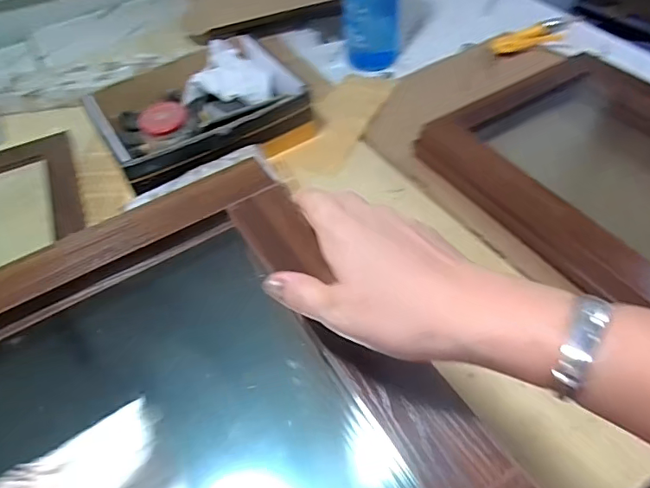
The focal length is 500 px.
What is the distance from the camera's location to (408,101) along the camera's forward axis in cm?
89.4

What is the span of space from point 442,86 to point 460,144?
277 mm

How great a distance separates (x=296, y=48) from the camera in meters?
1.023

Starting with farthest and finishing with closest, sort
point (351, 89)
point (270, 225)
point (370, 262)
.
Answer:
point (351, 89), point (270, 225), point (370, 262)

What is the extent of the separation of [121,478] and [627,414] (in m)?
0.229

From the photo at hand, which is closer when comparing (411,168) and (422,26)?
(411,168)

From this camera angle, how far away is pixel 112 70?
940 millimetres

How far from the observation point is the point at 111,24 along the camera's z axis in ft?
3.837

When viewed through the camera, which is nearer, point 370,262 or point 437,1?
point 370,262

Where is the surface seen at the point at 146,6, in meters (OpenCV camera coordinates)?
(-0.430, -0.572, 1.196)

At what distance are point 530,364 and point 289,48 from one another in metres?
0.948

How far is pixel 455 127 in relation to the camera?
0.696 metres

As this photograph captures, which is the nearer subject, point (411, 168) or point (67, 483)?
point (67, 483)

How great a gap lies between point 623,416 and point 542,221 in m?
0.461

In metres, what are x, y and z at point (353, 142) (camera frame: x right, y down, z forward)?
(0.047, -0.165, 0.804)

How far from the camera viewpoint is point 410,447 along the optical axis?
25.7 centimetres

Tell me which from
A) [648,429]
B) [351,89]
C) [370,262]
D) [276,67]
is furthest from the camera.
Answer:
[351,89]

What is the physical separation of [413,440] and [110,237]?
0.266 metres

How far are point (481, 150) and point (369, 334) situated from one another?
0.508 m

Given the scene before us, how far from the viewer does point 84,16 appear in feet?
3.860

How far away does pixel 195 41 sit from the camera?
1056 mm

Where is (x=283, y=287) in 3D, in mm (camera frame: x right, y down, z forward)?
(-24, 25, 280)

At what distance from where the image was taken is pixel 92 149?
0.866 meters
